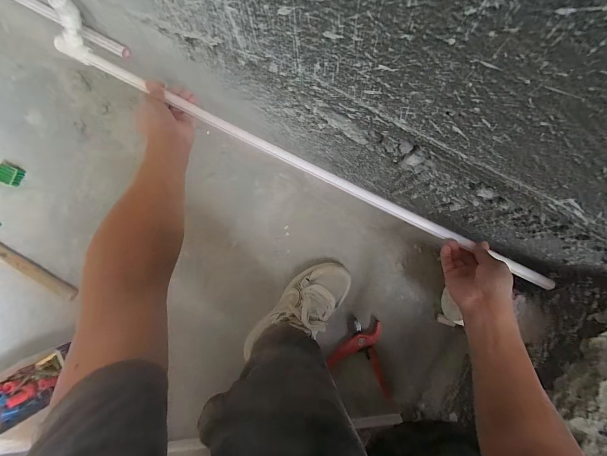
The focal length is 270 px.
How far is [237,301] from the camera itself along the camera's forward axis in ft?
2.096

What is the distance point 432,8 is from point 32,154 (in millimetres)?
872

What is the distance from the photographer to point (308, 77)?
12.26 inches

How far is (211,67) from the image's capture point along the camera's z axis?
0.423m

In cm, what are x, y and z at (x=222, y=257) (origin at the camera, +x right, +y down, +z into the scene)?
(-19.3, 7.0, 64.6)

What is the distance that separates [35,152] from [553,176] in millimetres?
976

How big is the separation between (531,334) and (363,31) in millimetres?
564

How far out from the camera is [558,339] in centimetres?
43.9

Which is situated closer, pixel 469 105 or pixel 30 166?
pixel 469 105

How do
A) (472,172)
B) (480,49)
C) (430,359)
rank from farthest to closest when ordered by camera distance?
(430,359), (472,172), (480,49)

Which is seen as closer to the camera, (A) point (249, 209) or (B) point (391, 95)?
(B) point (391, 95)

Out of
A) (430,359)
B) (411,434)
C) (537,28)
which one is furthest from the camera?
(430,359)

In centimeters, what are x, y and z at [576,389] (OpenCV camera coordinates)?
(39.4, 23.3, 39.0)

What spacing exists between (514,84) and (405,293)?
540mm

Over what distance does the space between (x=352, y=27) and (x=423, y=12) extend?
6.0cm

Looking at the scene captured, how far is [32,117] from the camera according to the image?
2.126 feet

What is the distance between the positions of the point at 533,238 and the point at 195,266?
2.144ft

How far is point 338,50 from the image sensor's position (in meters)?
0.250

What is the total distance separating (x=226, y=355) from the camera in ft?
1.986

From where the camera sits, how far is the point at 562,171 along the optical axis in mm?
254

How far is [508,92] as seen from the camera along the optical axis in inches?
8.09

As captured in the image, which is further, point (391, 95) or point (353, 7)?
point (391, 95)

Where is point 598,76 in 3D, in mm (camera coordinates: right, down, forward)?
(182, -93, 166)
